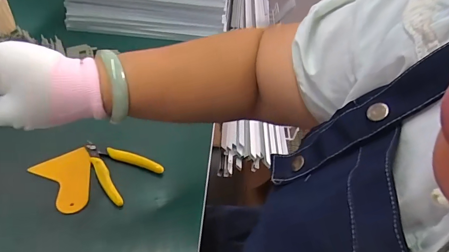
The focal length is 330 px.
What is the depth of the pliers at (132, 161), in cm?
46.5
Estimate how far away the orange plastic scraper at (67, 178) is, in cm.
44.4
